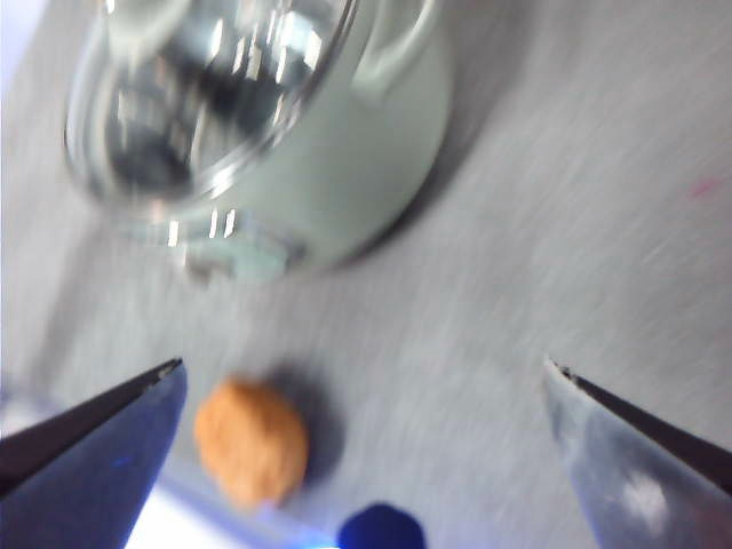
nearer item, the spot at x=260, y=203 vs the potato near x=252, y=439 ... spot at x=260, y=203
more remote of the spot at x=120, y=317 and the spot at x=334, y=135 ... spot at x=120, y=317
lens-to-spot at x=160, y=304 distance (cm) ... 47.0
the spot at x=705, y=213 z distance from camera (cm) ... 27.3
the spot at x=173, y=236–the spot at x=603, y=317 distance (cm) ... 24.2
